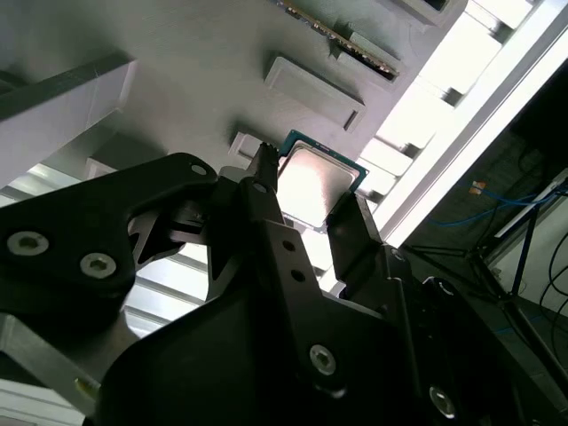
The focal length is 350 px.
Say how far the spot at pixel (559, 325) is from the spot at pixel (437, 117). I need it in millimetres. No need to be exact.
About 1639 mm apart.
Say how far the spot at pixel (249, 121) is from the spot at pixel (267, 160). I need it in millimetres. No need to be exact.
About 77 mm apart.
Say how far the spot at pixel (213, 337) is from the spot at pixel (364, 76). I need it in millimetres. No need to be exact.
About 155 mm apart.
depth of the spot at pixel (364, 76)
I need it in millimetres. No need to be exact.
Approximately 179 mm.
Would you say the spot at pixel (559, 325) is behind the spot at pixel (267, 160), depth-wise, from the camera's view? Reply YES or NO.
YES
What's the distance to the spot at pixel (27, 311) from the camera position, in millimetres? No need to be exact.
The depth is 62 mm.
which of the spot at pixel (249, 121) and the spot at pixel (213, 337) does the camera see from farther away
The spot at pixel (249, 121), I'd say.
